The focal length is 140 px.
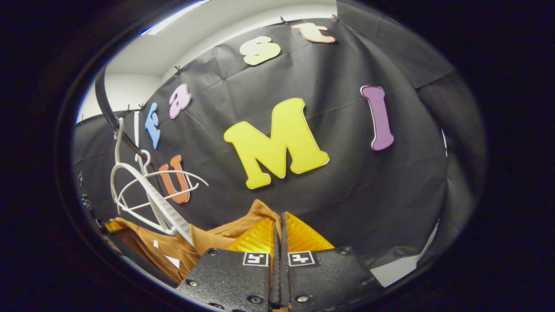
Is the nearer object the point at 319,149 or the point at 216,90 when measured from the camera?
the point at 319,149

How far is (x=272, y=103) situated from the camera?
0.530 meters

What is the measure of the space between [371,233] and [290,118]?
0.721 m

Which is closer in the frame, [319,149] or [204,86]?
[319,149]

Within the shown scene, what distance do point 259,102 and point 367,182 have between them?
58.8cm

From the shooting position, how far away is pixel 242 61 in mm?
552

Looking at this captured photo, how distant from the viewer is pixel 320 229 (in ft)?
1.714

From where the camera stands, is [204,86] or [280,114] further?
[204,86]

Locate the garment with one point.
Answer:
[207, 241]

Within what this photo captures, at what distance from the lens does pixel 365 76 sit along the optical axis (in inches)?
16.16

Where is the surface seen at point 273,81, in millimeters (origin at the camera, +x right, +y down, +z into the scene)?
(-22, -387, 524)

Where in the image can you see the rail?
(113, 124)

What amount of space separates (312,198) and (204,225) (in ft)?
2.138

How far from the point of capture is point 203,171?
62.9 cm

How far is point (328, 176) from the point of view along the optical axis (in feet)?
1.631

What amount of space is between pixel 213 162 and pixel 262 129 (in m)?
0.299

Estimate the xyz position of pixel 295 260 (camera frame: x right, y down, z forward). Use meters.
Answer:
(0.010, 0.067, 0.061)

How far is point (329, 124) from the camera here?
1.574 feet

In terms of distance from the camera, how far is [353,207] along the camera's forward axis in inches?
19.30
